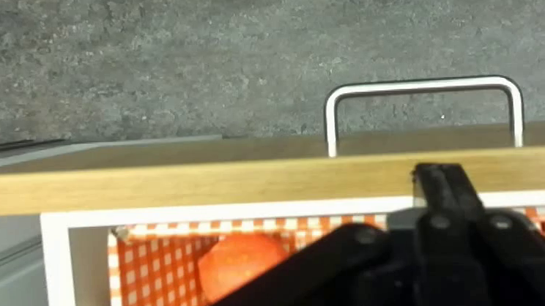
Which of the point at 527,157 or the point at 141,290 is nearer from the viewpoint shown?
the point at 527,157

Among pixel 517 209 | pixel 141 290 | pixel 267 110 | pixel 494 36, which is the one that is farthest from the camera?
pixel 267 110

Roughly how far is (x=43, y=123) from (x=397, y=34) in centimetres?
75.5

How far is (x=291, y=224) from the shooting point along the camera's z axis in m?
0.279

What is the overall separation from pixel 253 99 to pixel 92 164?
82.1 cm

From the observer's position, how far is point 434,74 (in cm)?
100.6

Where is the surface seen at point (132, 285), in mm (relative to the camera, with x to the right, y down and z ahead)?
(-71, 68, 290)

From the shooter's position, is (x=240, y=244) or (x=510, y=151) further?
(x=240, y=244)

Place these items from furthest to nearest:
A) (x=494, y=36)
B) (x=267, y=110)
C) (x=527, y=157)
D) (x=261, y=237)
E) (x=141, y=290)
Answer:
(x=267, y=110) > (x=494, y=36) > (x=261, y=237) > (x=141, y=290) > (x=527, y=157)

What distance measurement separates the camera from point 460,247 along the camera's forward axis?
0.374ft

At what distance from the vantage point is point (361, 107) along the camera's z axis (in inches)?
40.99

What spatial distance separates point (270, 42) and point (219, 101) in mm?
159

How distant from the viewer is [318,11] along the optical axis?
1.043 meters

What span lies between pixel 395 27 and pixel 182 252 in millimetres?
801

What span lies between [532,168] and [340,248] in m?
0.137

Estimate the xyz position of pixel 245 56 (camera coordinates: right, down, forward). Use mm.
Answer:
(-52, -194, 1083)

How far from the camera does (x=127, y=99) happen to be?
3.755ft

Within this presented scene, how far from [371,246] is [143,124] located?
106.6 cm

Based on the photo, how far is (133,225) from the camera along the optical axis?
0.922 feet

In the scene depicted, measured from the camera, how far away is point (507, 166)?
21.6 cm

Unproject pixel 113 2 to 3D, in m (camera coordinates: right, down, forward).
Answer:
(-0.320, -0.309, 1.132)

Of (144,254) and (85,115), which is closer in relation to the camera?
(144,254)

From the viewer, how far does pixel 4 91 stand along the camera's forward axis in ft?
3.940
